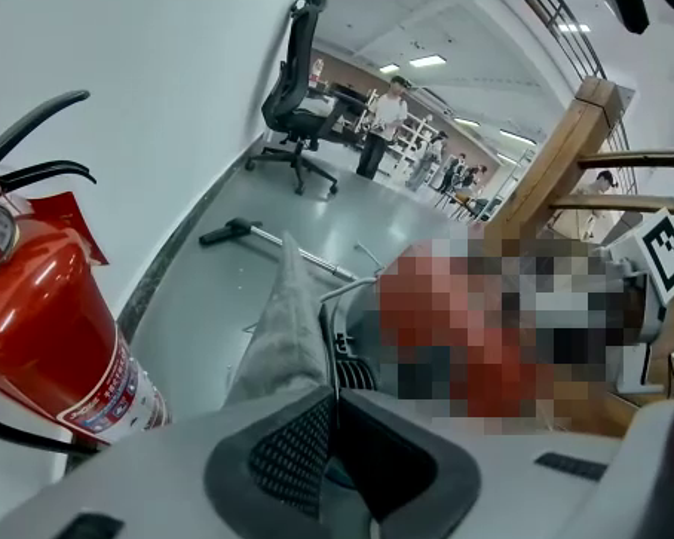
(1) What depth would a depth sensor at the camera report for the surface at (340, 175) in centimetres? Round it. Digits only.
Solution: 210
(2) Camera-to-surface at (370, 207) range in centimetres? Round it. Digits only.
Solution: 174
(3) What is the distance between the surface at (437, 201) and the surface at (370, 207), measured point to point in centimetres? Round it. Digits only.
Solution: 366
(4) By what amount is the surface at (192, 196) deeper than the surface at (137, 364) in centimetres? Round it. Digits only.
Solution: 45
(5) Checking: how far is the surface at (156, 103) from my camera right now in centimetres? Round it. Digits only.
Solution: 28
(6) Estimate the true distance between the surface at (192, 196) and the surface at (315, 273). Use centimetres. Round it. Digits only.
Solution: 50
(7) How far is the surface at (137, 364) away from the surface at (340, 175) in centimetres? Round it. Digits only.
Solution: 218
